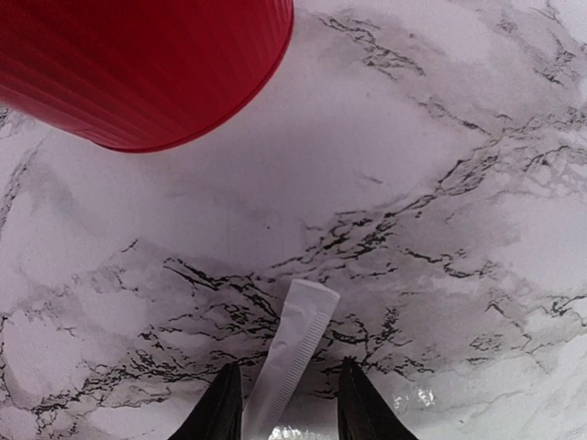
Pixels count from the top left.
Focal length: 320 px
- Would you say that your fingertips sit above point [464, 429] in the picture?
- Yes.
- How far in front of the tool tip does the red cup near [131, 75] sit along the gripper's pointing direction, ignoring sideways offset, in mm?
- The red cup near [131, 75] is 6 mm ahead.
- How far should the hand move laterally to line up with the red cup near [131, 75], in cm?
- Maybe 3.5 cm to the left.
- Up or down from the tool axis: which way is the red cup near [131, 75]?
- Move the gripper up.
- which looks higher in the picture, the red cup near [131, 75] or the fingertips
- The red cup near [131, 75] is higher in the picture.
